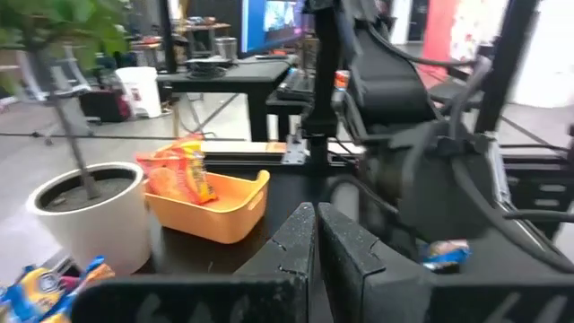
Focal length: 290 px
The spot at pixel [332, 134] vs the spot at pixel [132, 90]: is the first one nearer the camera? Write 1 for yes and 0 for no.
=> 1
What depth does the camera see the spot at pixel [11, 196] at?
=> 2.17 m
how much further is the spot at pixel [550, 125] than the spot at pixel [10, 213] from the cam
=> 1.01 m
What distance is the spot at pixel [14, 255] from the camera at?
=> 1.63 m
Camera distance of the spot at pixel [312, 109]?
=> 0.61 m
I'm wondering how far the spot at pixel [312, 109] is from the spot at pixel [11, 196].
=> 2.68 m
What is the direct line distance between the spot at pixel [132, 90] and the spot at pixel [14, 255]?
=> 2.48 m
